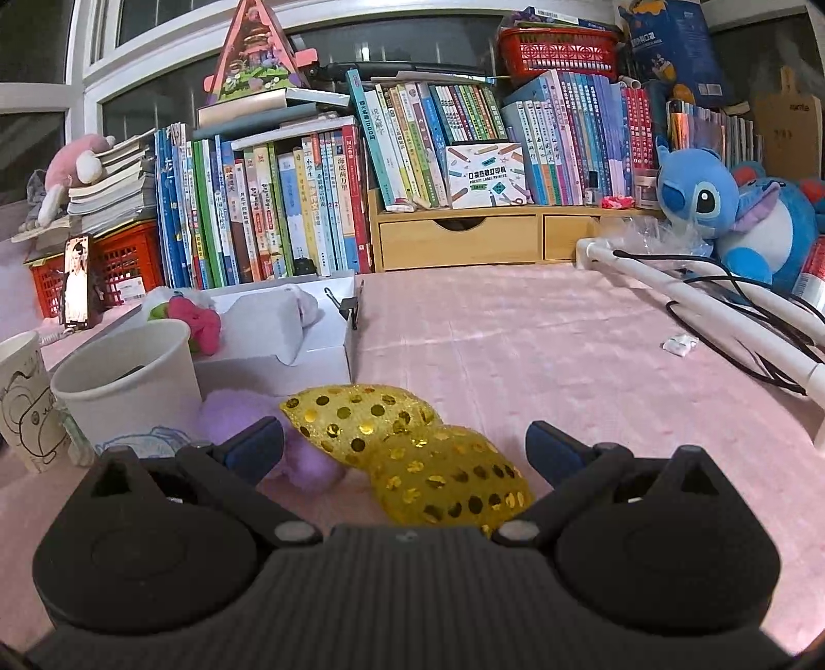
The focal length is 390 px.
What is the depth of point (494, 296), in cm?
41.9
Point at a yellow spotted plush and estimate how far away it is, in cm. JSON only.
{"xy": [348, 419], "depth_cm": 15.5}
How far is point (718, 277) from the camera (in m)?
0.281
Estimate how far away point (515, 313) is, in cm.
37.1
